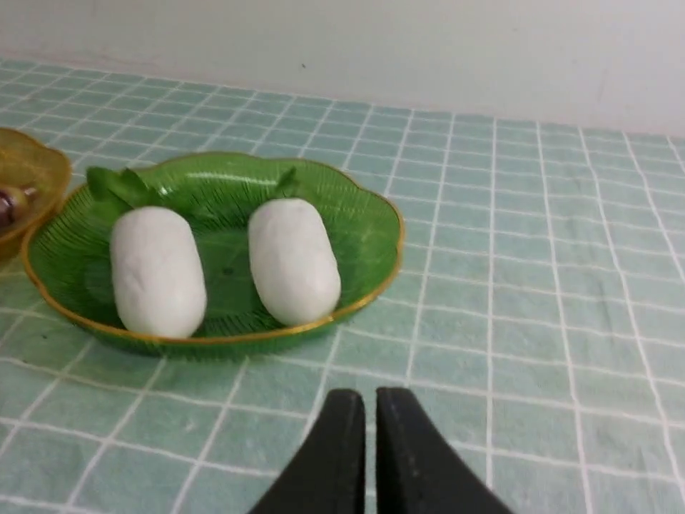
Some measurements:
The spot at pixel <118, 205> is 0.028 meters above the table.
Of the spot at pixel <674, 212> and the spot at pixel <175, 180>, the spot at pixel <175, 180> is higher.
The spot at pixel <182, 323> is 0.025 meters above the table.
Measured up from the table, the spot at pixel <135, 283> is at 0.045 meters.
